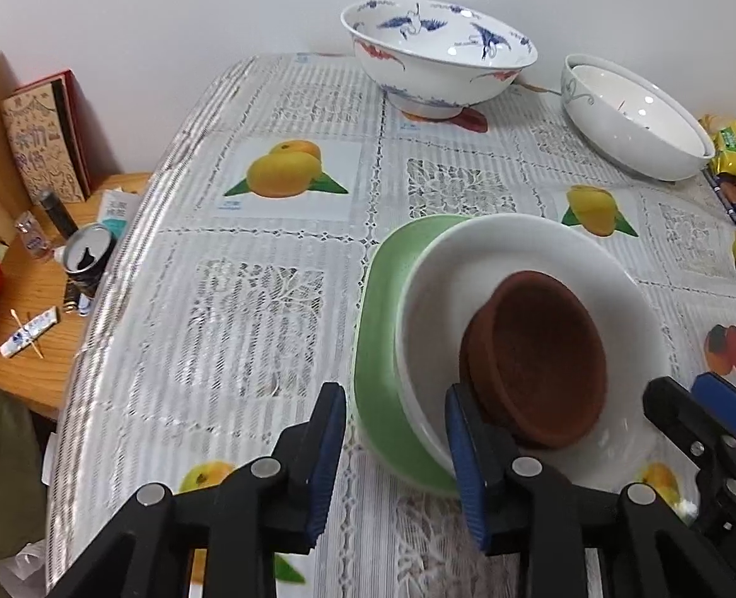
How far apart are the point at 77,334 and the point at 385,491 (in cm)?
41.8

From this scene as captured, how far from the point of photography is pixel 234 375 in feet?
0.64

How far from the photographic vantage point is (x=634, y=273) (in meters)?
0.25

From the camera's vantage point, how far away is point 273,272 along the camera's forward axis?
0.750ft

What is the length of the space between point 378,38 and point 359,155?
6.37 inches

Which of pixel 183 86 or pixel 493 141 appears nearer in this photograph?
pixel 493 141

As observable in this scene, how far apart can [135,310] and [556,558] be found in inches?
9.43

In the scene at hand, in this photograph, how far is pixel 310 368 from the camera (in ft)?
0.66

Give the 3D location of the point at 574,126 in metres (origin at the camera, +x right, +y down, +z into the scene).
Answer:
(0.232, -0.197, 0.365)

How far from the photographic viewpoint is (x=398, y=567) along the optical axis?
14.9 centimetres

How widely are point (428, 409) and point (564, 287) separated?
8.1cm

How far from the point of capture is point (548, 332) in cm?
15.0

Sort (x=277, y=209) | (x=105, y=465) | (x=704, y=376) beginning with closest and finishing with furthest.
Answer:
(x=704, y=376)
(x=105, y=465)
(x=277, y=209)

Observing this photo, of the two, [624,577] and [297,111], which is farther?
[297,111]

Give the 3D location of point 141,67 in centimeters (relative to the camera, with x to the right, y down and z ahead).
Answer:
(-31.3, -30.9, 39.2)

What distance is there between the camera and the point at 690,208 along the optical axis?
0.995 ft

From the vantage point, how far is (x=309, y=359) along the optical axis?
0.665 ft
